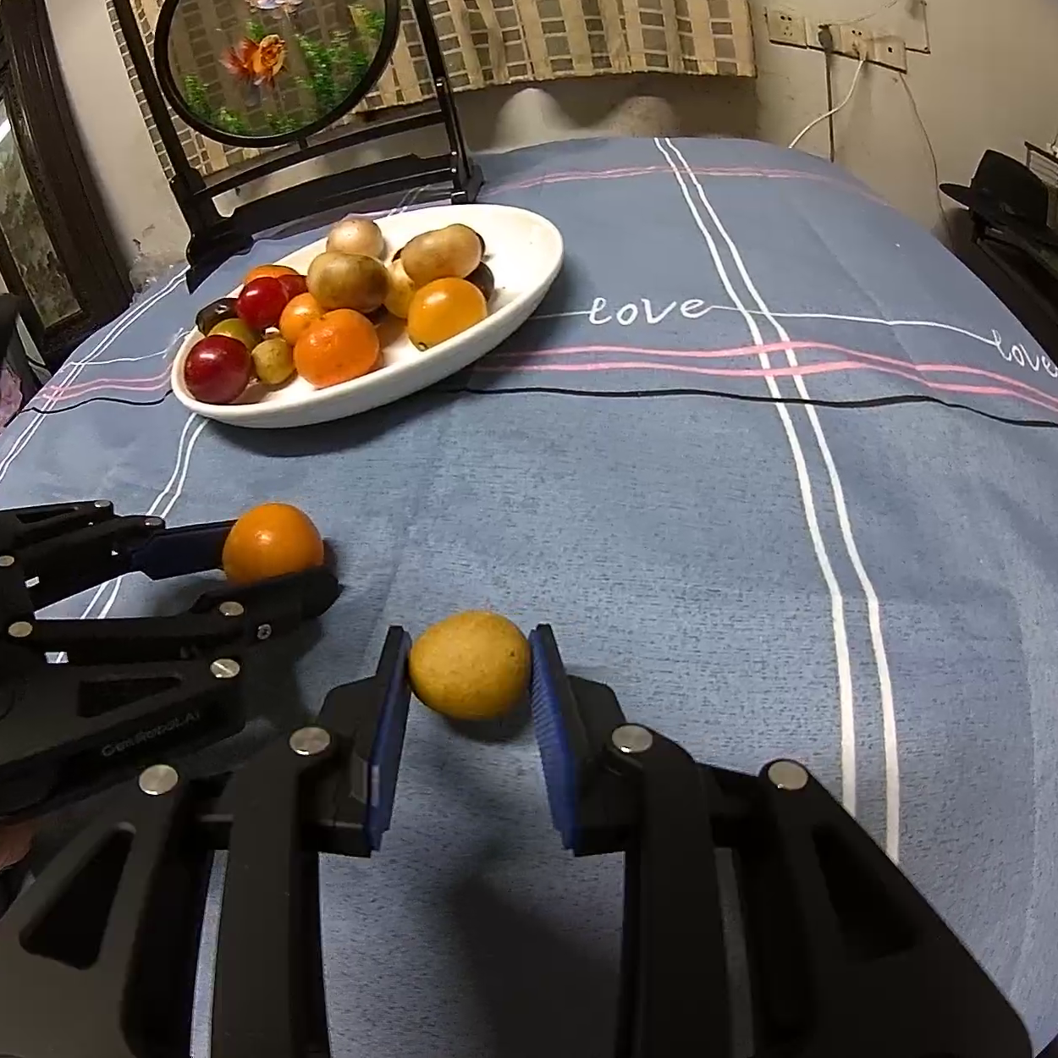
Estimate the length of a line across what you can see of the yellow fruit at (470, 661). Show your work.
True span ≈ 2.6 cm
Opposite edges: (470, 609), (470, 722)
Apparent span = 722 − 609 = 113 px
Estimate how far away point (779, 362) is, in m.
0.198
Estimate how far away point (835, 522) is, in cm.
14.7
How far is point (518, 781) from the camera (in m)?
0.124
